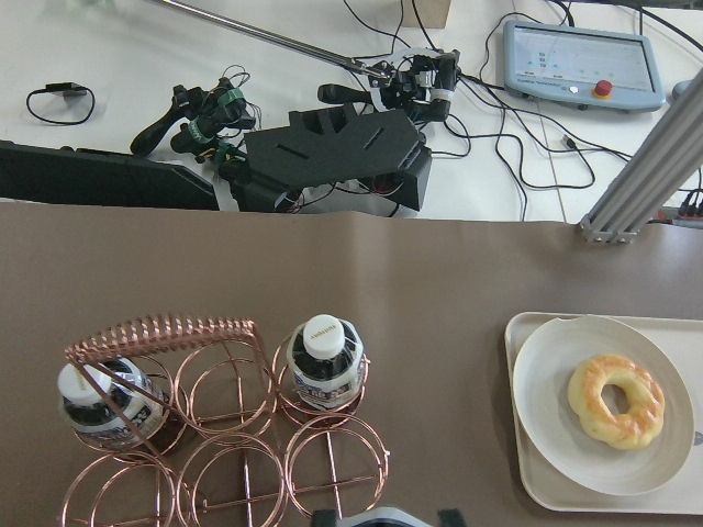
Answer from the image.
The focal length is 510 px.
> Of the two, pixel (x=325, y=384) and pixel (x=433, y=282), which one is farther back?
Pixel (x=433, y=282)
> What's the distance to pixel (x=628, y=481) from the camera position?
Approximately 20.7 inches
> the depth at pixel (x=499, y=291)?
Approximately 25.3 inches
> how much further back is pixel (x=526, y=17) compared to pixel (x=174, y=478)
Approximately 23.5 inches
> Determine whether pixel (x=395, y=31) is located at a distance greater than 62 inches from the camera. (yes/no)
No
